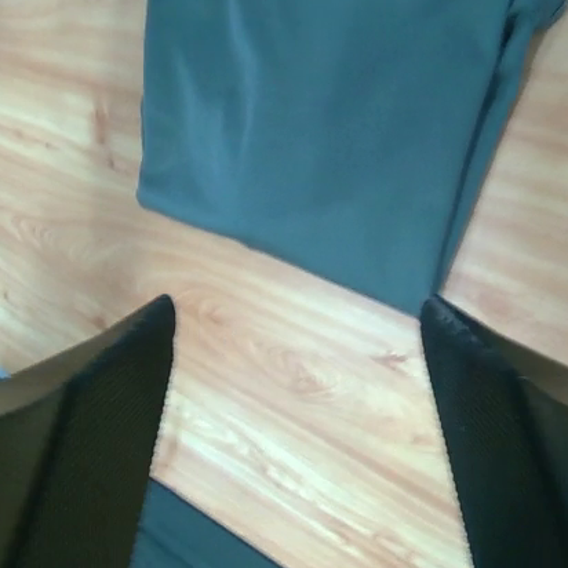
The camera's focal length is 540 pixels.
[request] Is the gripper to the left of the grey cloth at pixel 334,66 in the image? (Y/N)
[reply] Y
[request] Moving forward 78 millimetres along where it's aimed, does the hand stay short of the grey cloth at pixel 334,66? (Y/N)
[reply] Y
